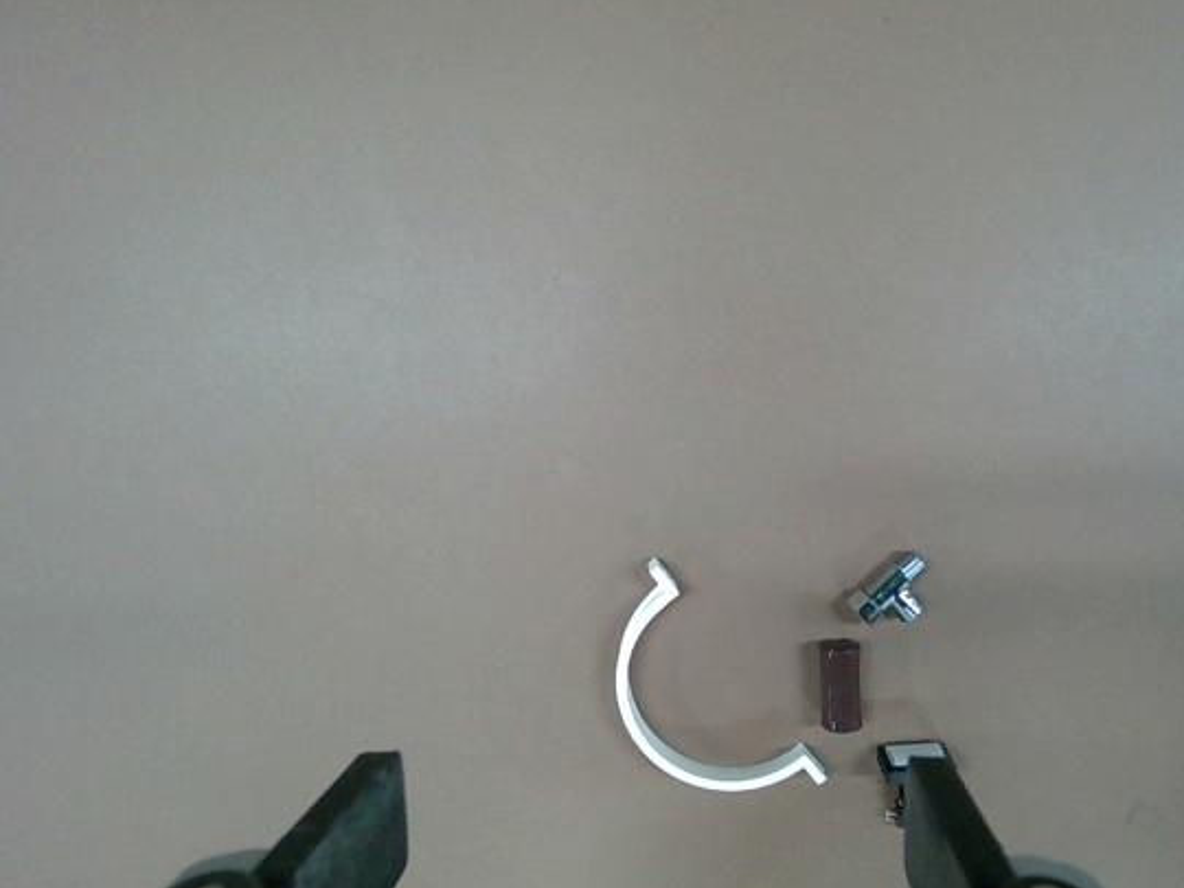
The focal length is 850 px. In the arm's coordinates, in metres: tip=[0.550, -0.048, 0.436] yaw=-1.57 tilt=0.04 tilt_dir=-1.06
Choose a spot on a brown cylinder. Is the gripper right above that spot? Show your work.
Brown cylinder: at (840, 654)
Spot straight below the gripper: (675, 527)
Offset right in the picture ~ 0.114 m
Offset up in the picture ~ -0.089 m
Picture right, in the arm's axes = (cos(yaw), sin(yaw)) = (cos(-1.57), sin(-1.57)) = (0.001, -1.000)
Picture up, in the arm's axes = (-sin(yaw), cos(yaw)) = (1.000, 0.001)
Move = offset right * picture right + offset up * picture up = 0.114 * (0.001, -1.000) + (-0.089) * (1.000, 0.001) = (-0.089, -0.114) m
Goal = tip + move = (0.550, -0.048) + (-0.089, -0.114) = (0.461, -0.162) m
Distance to move = sqrt((-0.089)**2 + (-0.114)**2) = 0.145 m
Lined up (within 0.02 m)? 0.145 >= 0.02, so no
